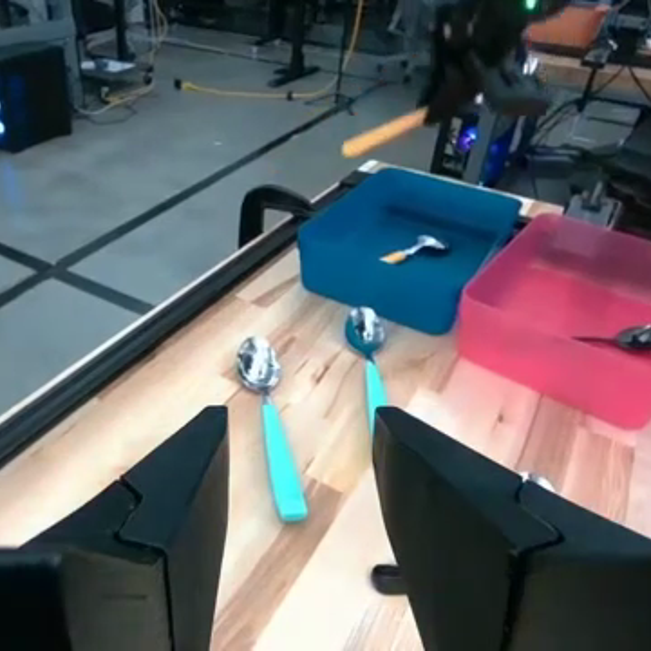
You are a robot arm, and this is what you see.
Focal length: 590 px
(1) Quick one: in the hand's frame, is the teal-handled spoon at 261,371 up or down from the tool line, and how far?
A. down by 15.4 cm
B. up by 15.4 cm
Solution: A
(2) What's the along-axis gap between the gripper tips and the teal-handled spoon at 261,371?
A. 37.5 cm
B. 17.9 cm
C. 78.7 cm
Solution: A
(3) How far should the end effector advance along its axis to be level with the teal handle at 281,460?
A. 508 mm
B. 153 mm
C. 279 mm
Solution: C
